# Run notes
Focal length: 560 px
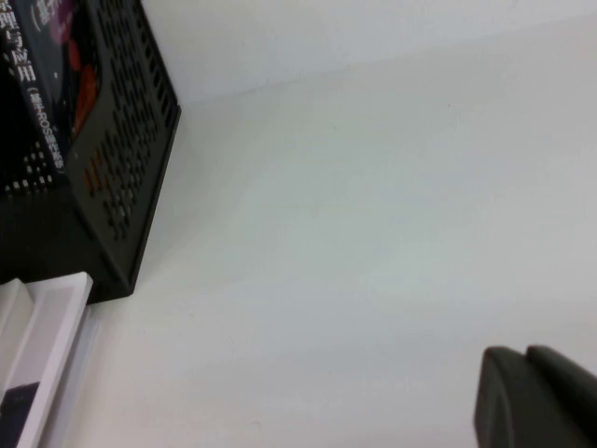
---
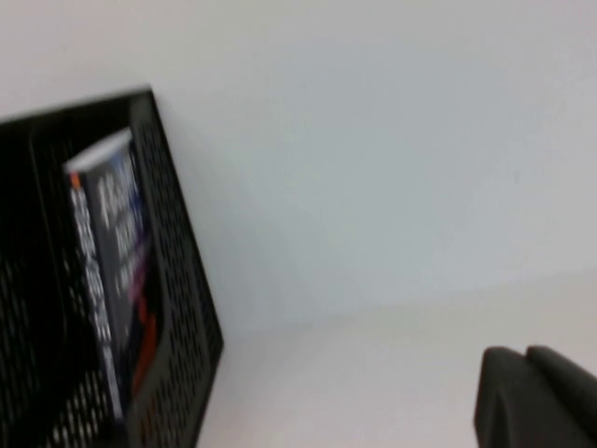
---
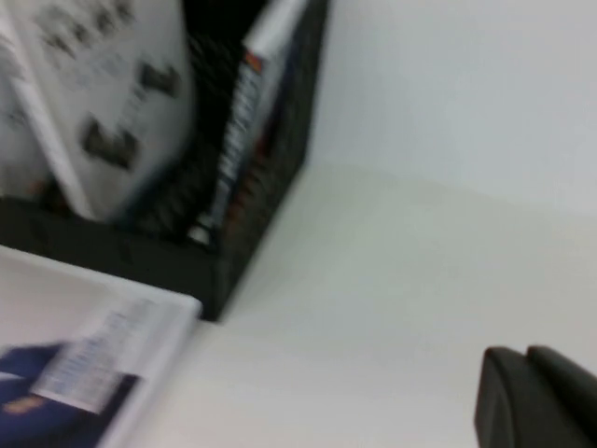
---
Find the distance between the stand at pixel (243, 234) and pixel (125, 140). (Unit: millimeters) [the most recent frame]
134mm.
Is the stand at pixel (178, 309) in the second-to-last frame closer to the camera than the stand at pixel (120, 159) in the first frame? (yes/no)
No.
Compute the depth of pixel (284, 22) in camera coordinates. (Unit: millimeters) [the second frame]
531mm.
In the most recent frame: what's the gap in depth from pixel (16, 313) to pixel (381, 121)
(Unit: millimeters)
164mm.
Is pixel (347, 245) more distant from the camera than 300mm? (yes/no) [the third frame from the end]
Yes.
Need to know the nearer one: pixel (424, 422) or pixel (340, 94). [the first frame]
Pixel (424, 422).
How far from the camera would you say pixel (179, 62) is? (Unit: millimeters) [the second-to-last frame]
541mm.
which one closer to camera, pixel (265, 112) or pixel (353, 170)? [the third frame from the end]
Pixel (353, 170).
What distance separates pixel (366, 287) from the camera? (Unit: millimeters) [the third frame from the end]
343mm.
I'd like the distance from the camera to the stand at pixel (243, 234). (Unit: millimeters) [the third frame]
471mm.
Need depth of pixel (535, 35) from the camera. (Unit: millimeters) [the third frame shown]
528mm.
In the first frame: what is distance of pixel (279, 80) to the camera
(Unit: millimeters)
575mm.
